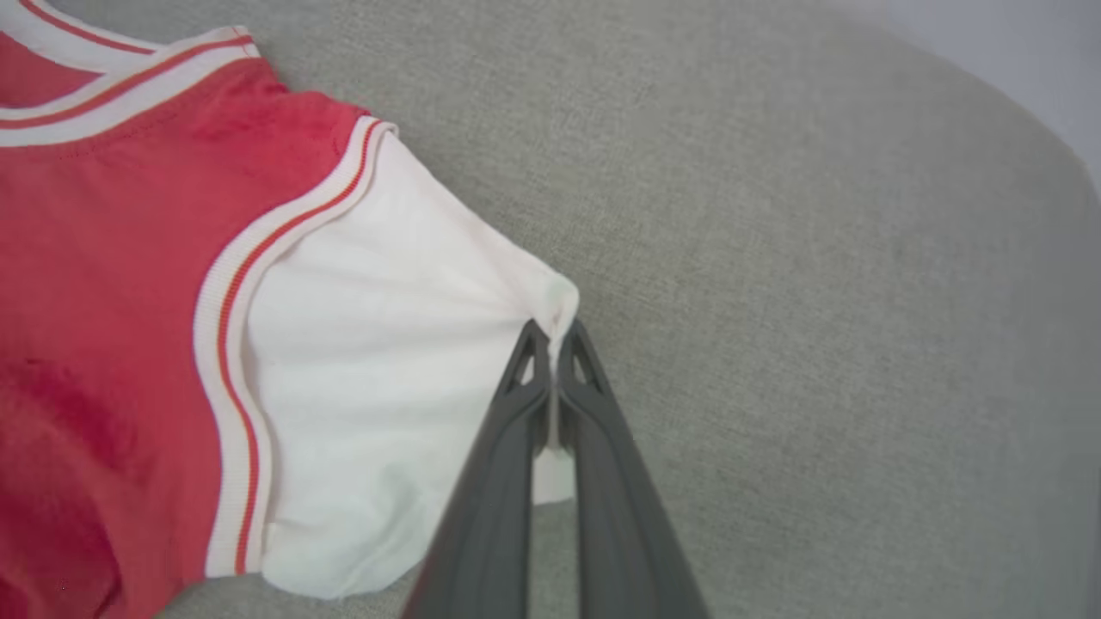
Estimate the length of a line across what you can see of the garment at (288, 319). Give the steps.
Physical span ~ 17.8 cm
Edge pixels: (288, 92), (288, 588)
Span in pixels = 588 - 92 = 496 px
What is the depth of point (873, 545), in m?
0.162
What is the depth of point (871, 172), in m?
0.198
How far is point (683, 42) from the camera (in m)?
0.200
